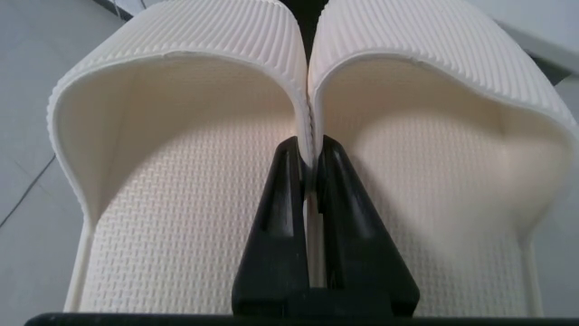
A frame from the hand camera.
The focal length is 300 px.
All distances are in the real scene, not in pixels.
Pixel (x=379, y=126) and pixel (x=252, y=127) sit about 9 centimeters from each other.
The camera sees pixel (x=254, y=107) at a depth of 22 centimeters.
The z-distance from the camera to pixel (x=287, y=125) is 21 centimeters.
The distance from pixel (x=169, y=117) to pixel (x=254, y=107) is 6 centimeters.
